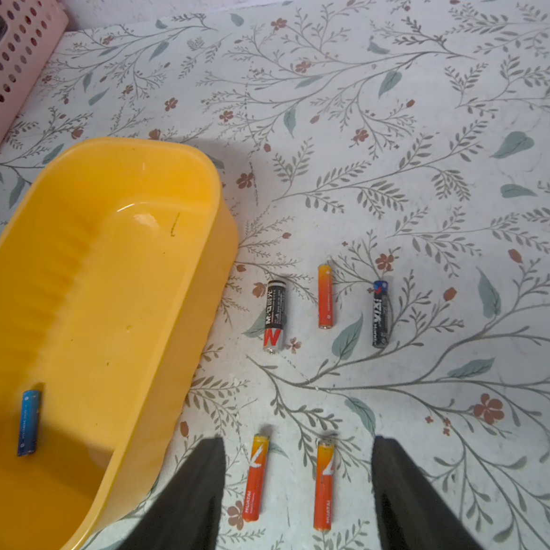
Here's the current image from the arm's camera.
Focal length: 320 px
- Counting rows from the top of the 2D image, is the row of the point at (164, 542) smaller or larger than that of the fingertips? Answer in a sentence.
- The row number is larger for the point at (164, 542).
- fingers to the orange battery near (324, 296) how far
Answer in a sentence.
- From the fingertips, the distance to the orange battery near (324, 296) comes to 13.8 cm.
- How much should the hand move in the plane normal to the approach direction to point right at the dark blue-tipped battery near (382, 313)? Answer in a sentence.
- The gripper should go 5.5 cm to the right and 2.7 cm down.
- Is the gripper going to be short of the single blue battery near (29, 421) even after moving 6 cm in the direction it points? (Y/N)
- Y
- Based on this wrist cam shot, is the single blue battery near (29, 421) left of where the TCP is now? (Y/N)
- Y
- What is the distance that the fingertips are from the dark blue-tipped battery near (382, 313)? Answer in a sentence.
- The straight-line distance between the gripper tips and the dark blue-tipped battery near (382, 313) is 13.3 cm.
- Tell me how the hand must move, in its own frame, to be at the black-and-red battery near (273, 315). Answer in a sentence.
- It's 1.8 cm to the left, 3.5 cm down and 12.7 cm forward.
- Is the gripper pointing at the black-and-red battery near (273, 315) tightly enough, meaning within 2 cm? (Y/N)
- N
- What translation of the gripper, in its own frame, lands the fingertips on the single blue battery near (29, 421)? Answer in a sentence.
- Shift 20.4 cm to the left, 11.0 cm down and 10.5 cm forward.
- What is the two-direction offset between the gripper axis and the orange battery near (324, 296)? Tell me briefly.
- You'd move 1.8 cm to the right and 2.4 cm down.
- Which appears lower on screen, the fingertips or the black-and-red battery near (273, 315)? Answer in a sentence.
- In the photo, the fingertips appear lower than the black-and-red battery near (273, 315).
